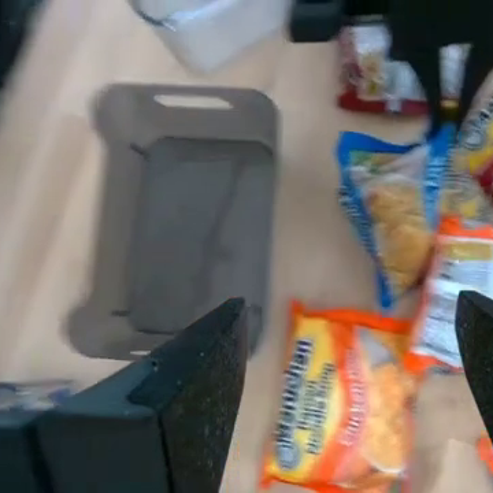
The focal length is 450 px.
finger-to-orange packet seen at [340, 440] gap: 25.8 centimetres
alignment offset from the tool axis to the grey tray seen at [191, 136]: left: 11.1 centimetres, up: 0.9 centimetres
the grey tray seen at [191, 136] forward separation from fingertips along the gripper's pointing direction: 31.3 centimetres
